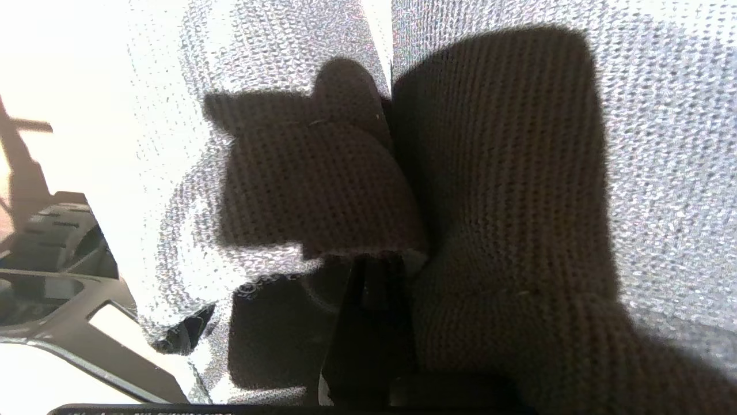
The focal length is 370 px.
Q1. Estimate depth: point (84, 268).
a. 189 mm
b. 346 mm
c. 104 mm
A1. b

Q2. Is point (166, 384) more remote from the camera than point (38, 136)?
a. No
b. Yes
A2. a

Q3. Work out how far point (93, 249) is from the camera's viewpoint.
a. 374 mm
b. 531 mm
A3. a

Q4. Estimate depth: point (50, 195).
a. 441 mm
b. 729 mm
A4. a

Q5. What is the Euclidean distance between point (93, 249) and point (38, 136)?
a. 164 mm
b. 83 mm
c. 42 mm
A5. a

